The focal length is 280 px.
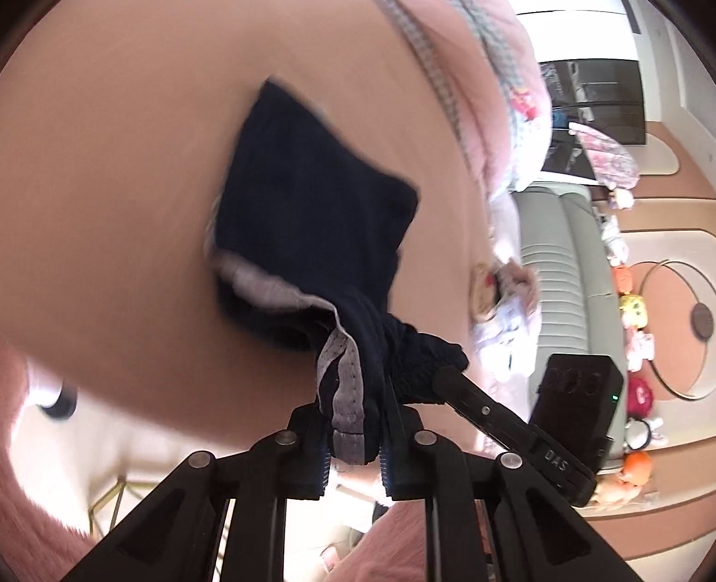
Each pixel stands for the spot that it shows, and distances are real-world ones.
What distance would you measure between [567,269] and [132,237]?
4.878ft

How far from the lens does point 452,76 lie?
52.4 cm

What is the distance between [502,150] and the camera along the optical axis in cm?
65.9

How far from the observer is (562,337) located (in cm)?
97.8

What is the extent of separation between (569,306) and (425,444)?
4.335 ft

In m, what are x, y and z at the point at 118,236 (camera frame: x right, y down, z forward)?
(-0.127, -0.032, 0.110)

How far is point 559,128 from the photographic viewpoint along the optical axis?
57.85 inches

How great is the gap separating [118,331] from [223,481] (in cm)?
10.0

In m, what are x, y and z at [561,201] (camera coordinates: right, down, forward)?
(1.153, -0.534, 1.268)

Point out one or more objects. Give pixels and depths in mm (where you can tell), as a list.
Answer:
- navy shorts [311,223]
- grey sofa [561,279]: 1081 mm
- pink quilt [496,85]: 538 mm
- pink bedspread [104,154]

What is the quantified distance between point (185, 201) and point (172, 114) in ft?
0.23

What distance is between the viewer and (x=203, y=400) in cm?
13.7

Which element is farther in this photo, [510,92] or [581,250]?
[581,250]

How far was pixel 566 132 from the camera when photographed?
57.43 inches

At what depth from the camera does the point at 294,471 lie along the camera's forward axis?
6.9 cm

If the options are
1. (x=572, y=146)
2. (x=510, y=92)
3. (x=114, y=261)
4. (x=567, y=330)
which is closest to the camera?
(x=114, y=261)

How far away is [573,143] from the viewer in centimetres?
149.8

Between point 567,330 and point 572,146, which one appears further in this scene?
point 572,146
